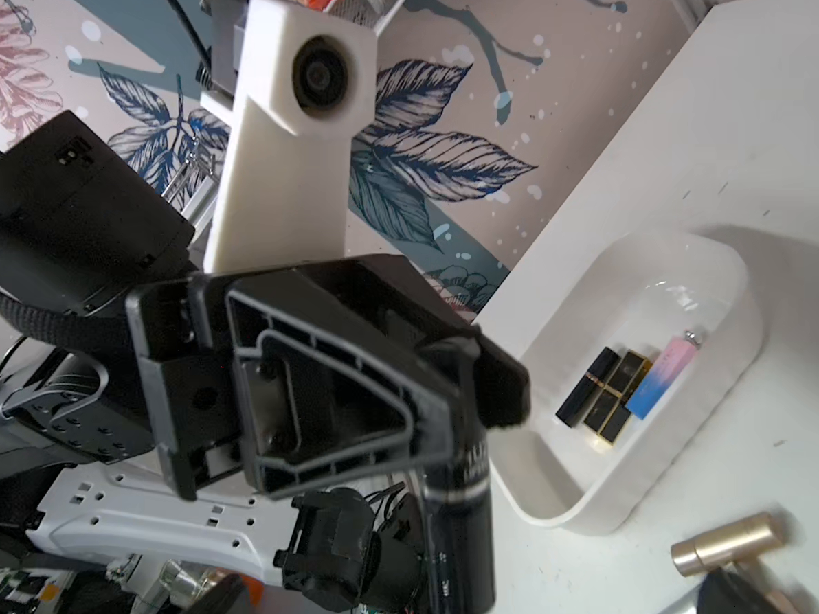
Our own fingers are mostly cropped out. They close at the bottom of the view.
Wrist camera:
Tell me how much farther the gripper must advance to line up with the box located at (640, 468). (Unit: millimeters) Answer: 192
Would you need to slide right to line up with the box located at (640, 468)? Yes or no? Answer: yes
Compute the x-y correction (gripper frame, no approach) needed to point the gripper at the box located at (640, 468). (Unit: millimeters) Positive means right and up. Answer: [113, -139]
